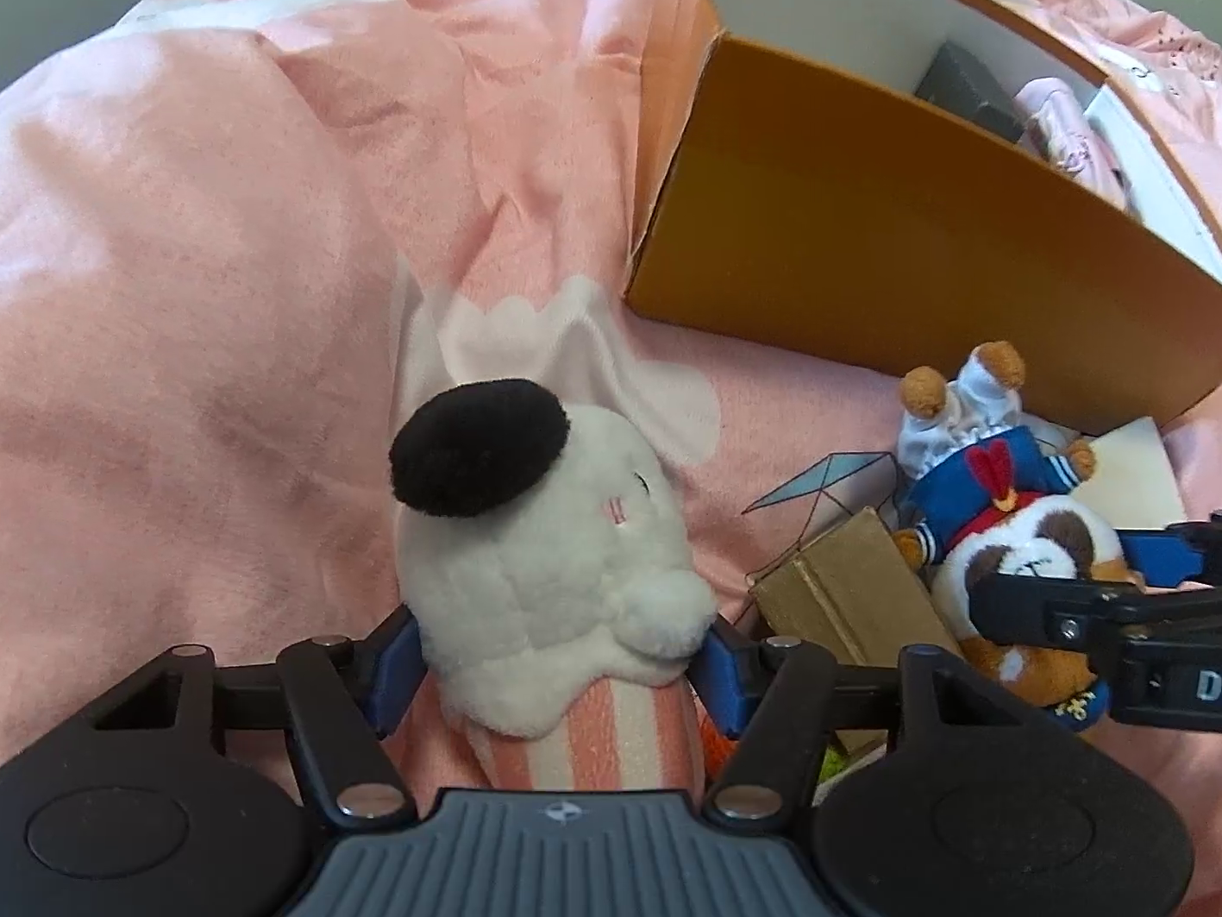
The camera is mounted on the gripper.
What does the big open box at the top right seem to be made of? Cardboard
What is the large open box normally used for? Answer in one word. Storage
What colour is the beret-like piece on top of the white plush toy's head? Black
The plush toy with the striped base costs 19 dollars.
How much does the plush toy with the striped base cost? It costs 19 dollars.
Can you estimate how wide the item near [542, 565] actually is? ~2.5 inches.
